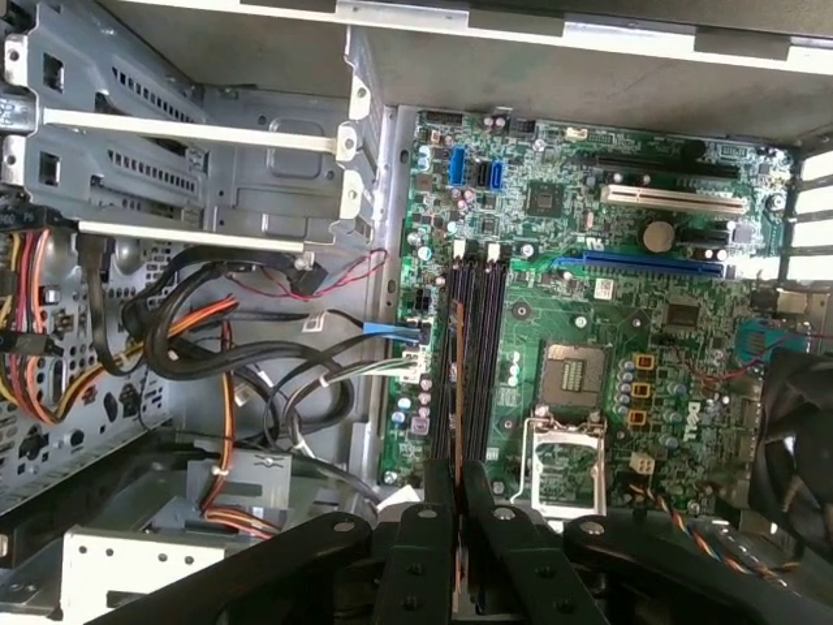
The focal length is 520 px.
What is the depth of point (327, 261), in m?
0.33
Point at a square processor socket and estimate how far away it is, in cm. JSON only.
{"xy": [574, 367], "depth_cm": 33.4}
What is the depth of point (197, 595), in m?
0.08
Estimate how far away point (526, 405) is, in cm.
33.7
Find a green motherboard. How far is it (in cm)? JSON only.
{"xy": [638, 237], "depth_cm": 32.6}
